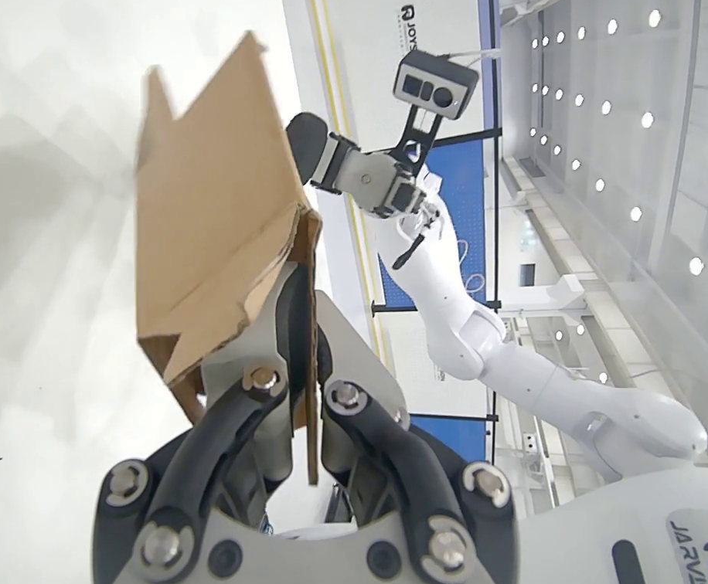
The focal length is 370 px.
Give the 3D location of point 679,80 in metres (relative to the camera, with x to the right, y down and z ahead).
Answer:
(3.387, -2.195, 3.973)

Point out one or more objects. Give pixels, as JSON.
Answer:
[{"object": "carton", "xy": [215, 232]}]

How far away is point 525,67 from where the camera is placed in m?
5.827

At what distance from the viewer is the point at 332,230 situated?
2.756 m

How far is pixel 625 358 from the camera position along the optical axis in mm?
4690

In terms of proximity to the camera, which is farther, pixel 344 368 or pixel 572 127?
pixel 572 127

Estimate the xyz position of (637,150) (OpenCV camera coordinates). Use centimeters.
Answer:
(339.5, -169.9, 467.2)

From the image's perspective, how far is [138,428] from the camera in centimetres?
27.6

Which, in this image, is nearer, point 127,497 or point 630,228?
point 127,497

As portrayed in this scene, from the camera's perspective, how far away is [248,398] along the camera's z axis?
0.275 feet

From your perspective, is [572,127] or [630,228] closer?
[630,228]

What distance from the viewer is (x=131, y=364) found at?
27.2 cm

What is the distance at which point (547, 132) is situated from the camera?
6.194 m

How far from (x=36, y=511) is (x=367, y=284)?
3.456m

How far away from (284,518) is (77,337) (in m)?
1.901

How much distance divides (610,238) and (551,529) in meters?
6.024

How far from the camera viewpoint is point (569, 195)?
6.039m

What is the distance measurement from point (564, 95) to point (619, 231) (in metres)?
2.272
